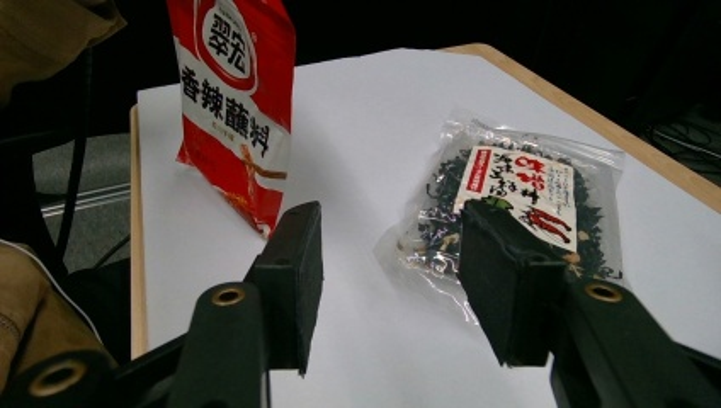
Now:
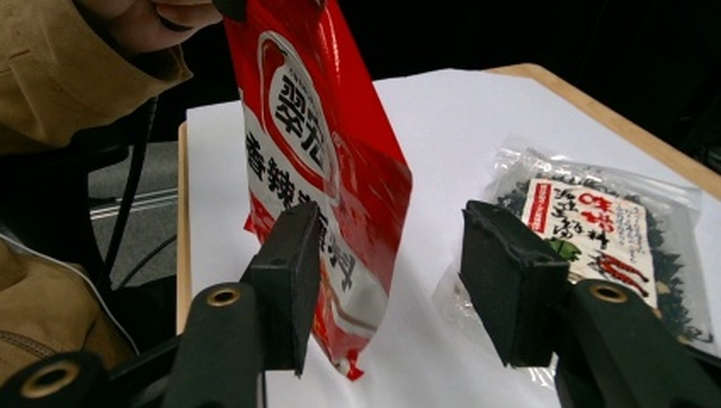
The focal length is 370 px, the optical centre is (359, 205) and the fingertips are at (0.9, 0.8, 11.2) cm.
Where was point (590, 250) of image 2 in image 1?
[522, 206]
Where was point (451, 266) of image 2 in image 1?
[396, 226]
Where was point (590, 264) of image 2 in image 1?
[521, 217]
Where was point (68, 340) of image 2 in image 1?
[17, 306]
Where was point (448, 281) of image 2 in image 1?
[390, 238]
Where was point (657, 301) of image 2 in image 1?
[577, 247]
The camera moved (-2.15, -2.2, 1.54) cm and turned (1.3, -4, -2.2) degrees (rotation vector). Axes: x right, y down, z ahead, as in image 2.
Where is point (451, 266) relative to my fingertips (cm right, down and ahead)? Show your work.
Match in image 1: (396, 226)
Lens distortion: small
Corrected for the turn = (396, 226) rotated by (-1.3, 4, 2.2) degrees = (421, 237)
Parallax in x = 421 − 451 = -30 px
Pixels from centre = 421 − 359 = 62 px
Depth = (focal length × move right − pixels from centre × move ahead) ÷ parallax = (370 × (-2.15) − 62 × 1.54) ÷ (-30) = (-795.5 − 95.48) ÷ (-30) = -890.98 ÷ (-30) = 29.7 cm
Right of the camera = (x − centre x) × depth ÷ focal length = (451 − 359) × 29.7 ÷ 370 = 7.4 cm
Down from the camera = (y − centre y) × depth ÷ focal length = (266 − 205) × 29.7 ÷ 370 = 4.9 cm
Offset = (right, down, depth) − fingertips = (7.4, 4.9, 29.7) − (0.9, 0.8, 11.2) = (6.5, 4.1, 18.5) cm
Between the fingers? no
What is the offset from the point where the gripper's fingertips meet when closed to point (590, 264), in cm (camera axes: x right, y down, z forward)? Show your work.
Match in image 1: (521, 217)
Lens distortion: small
Corrected for the turn = (521, 217) rotated by (-1.3, 4, 2.2) degrees = (552, 233)
Parallax in x = 552 − 590 = -38 px
Pixels from centre = 552 − 359 = 193 px
Depth = (focal length × move right − pixels from centre × move ahead) ÷ parallax = (370 × (-2.15) − 193 × 1.54) ÷ (-38) = (-795.5 − 297.22) ÷ (-38) = -1092.72 ÷ (-38) = 28.8 cm
Right of the camera ≈ 18.2 cm
Down from the camera ≈ 4.6 cm
Offset = (right, down, depth) − fingertips = (18.2, 4.6, 28.8) − (0.9, 0.8, 11.2) = (17.3, 3.8, 17.6) cm
Between the fingers? no
